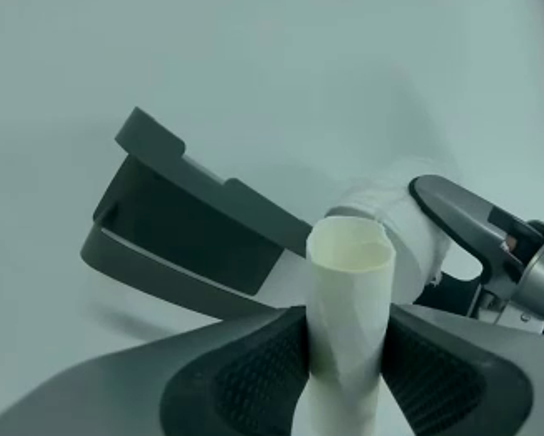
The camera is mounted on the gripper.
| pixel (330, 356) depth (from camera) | 8.6 cm |
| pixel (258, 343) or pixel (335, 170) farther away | Pixel (335, 170) |
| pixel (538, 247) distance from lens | 11.7 cm |
